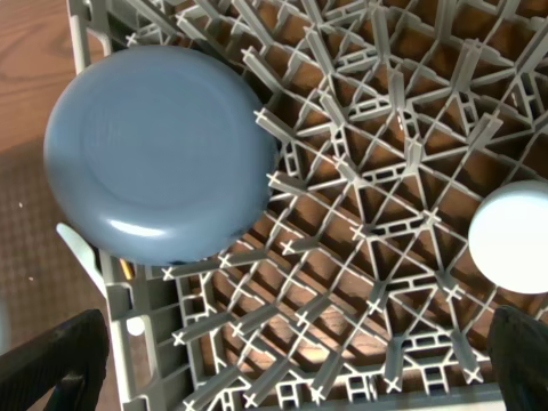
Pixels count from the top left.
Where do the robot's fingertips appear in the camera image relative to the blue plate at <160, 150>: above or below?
The robot's fingertips appear below the blue plate at <160, 150> in the camera image.
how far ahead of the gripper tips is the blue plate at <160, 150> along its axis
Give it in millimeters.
The along-axis distance from the fingertips to the blue plate at <160, 150> works out to 212 millimeters.
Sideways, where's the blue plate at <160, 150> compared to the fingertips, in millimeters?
With respect to the gripper tips, the lateral displacement of the blue plate at <160, 150> is 112 millimeters left.
